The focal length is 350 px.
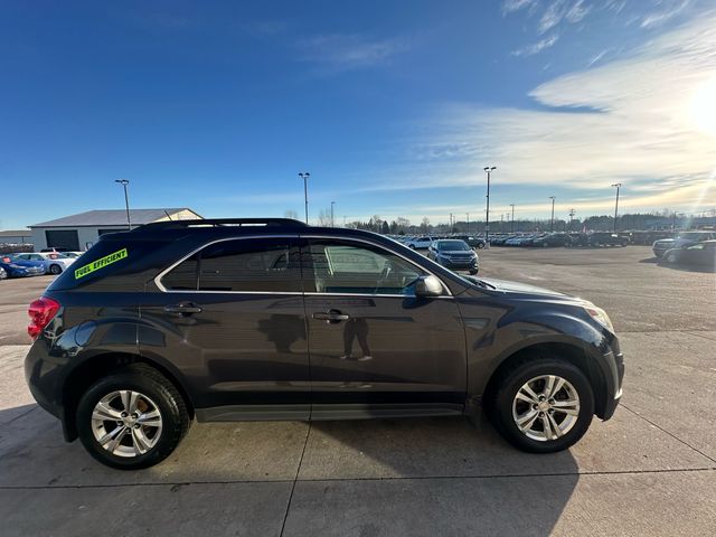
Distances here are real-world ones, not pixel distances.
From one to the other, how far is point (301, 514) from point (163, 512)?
91cm

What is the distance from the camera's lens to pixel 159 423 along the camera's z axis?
2.72m

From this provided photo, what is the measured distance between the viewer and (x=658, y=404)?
352 centimetres

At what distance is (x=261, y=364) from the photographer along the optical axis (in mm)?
2688

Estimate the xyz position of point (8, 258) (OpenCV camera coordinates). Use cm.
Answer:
(-2047, -56, 2028)

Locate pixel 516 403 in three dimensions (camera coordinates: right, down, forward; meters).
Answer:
(1.29, 1.10, 2.83)

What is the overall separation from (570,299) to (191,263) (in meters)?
3.19

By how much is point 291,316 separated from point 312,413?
808mm

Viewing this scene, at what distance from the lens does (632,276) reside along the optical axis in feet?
45.1

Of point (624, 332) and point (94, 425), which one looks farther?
point (624, 332)

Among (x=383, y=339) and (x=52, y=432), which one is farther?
(x=52, y=432)

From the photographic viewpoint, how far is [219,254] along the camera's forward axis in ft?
9.09

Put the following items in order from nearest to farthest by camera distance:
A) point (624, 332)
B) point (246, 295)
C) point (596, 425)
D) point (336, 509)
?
1. point (336, 509)
2. point (246, 295)
3. point (596, 425)
4. point (624, 332)

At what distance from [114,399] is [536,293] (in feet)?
11.7

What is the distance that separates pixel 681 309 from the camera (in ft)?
25.3

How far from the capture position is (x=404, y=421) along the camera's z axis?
336 centimetres

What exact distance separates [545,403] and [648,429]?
1.15 meters

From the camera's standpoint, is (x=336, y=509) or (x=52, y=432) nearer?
(x=336, y=509)

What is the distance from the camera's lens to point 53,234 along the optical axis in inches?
1938

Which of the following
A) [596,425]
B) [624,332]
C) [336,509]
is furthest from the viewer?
[624,332]

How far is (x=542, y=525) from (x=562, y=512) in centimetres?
19

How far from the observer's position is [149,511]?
2.29m

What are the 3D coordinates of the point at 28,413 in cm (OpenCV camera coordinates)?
(-344, 151, 362)
